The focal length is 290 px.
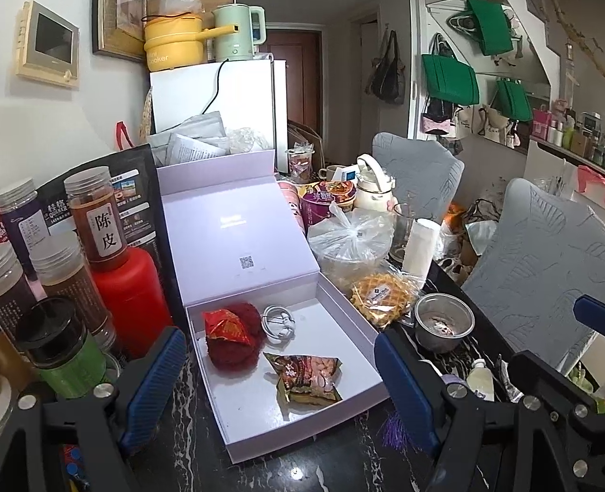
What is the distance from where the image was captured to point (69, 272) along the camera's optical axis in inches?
8.22

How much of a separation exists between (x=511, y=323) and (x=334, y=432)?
0.541 m

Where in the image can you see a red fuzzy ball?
(233,344)

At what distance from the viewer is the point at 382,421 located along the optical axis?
30.1 centimetres

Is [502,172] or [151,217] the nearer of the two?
[151,217]

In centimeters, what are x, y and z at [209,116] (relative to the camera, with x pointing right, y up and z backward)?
(-20.5, 29.5, -58.7)

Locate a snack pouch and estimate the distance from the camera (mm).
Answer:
[307, 378], 314 mm

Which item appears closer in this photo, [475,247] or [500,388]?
[500,388]

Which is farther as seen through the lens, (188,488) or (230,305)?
(230,305)

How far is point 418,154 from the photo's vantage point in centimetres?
86.1

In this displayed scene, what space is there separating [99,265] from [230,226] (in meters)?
0.232

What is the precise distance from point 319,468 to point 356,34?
3.538 m

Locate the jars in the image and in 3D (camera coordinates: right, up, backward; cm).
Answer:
(56,272), at (-22.6, -2.4, -19.8)

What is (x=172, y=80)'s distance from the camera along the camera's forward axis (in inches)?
33.43

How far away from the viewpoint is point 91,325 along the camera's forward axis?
0.238 m

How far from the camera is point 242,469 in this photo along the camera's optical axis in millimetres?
243

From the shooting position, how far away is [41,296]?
213 millimetres

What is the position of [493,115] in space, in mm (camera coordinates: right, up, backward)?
(1617, 1081, -1875)

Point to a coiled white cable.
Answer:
(279, 323)

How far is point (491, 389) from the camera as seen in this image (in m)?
0.306

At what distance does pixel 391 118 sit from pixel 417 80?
503mm
